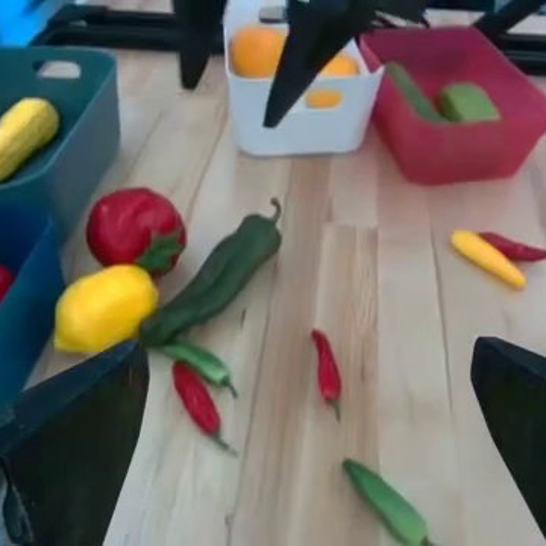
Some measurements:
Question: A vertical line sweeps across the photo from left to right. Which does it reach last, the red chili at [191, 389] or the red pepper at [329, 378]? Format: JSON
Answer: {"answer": "the red pepper"}

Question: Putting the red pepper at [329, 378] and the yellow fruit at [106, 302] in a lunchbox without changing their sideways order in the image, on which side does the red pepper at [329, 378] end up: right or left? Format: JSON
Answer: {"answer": "right"}

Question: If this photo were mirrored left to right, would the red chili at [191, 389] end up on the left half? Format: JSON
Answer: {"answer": "no"}

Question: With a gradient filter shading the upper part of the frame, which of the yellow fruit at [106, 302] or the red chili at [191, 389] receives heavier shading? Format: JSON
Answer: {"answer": "the yellow fruit"}

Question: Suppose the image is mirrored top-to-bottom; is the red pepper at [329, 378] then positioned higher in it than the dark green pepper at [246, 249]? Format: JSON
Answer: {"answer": "yes"}

